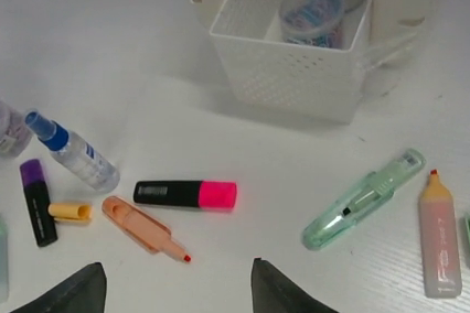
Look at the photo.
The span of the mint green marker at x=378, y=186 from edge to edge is 1.0 inches.
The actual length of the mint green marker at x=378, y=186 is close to 4.8 inches.
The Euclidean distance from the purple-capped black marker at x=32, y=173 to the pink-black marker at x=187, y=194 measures 7.5 inches.
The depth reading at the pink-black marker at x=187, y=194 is 16.4 inches.
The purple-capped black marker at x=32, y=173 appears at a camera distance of 19.3 inches.
